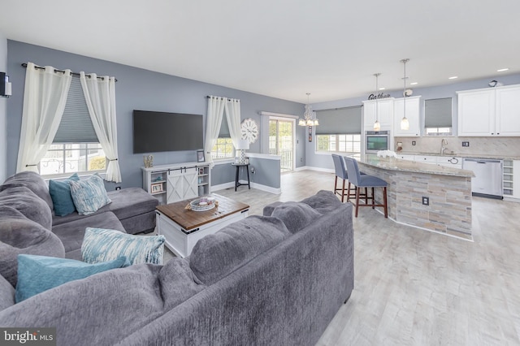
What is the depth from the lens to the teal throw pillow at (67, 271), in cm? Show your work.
Opposite edges: (14, 295), (126, 257)
True span across the line of sight ≈ 39.2 cm
Span in pixels = sqrt((126 - 14)^2 + (295 - 257)^2) = 118 px
Focal length ≈ 220 px
Distance = focal length * true span / span in pixels = 220 * 39.2 / 118 = 73.1 cm
